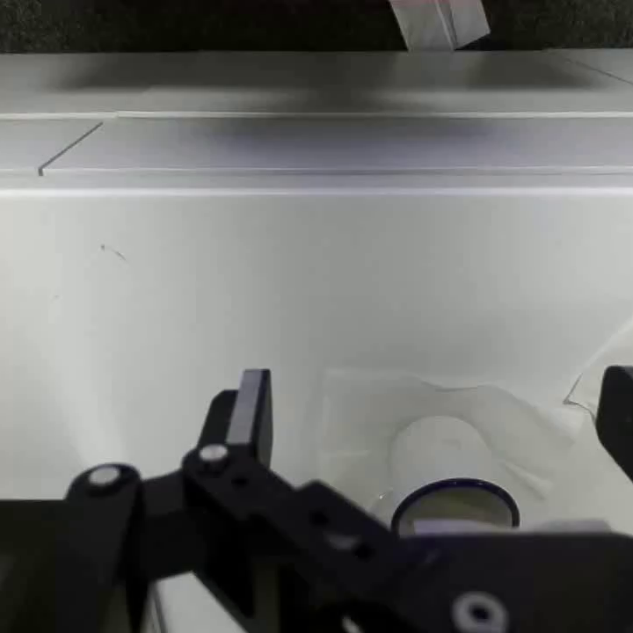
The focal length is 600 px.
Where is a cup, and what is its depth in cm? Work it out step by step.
Position in the image: (449, 498)
Edge pixels: (389, 478), (496, 472)
Span in pixels = sqrt((496 - 389)**2 + (478 - 472)**2) = 107 px
Physical span ~ 7.8 cm
Distance = focal length * physical span / span in pixels = 600 * 7.8 / 107 = 43.7 cm
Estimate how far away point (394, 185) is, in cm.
40.1
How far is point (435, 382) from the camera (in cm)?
46.8
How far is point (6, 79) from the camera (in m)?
0.76
